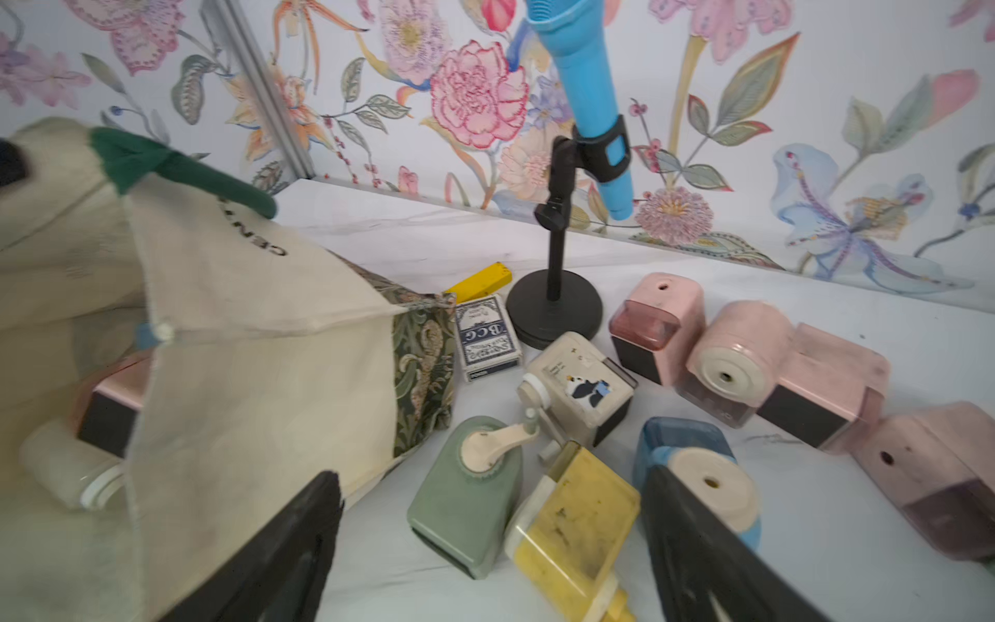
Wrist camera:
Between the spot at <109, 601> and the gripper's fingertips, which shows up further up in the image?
the gripper's fingertips
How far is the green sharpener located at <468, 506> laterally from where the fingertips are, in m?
0.013 metres to the left
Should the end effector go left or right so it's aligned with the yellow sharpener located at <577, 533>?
right
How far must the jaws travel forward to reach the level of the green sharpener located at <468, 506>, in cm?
8.1 centimetres
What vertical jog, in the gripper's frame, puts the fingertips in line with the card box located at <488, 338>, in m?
0.114 metres down
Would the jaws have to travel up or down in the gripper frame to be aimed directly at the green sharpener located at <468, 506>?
down
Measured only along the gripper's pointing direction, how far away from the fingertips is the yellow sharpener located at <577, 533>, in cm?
7.2 centimetres
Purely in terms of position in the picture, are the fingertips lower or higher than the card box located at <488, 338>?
lower
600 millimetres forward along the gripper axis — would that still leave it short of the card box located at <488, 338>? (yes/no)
no
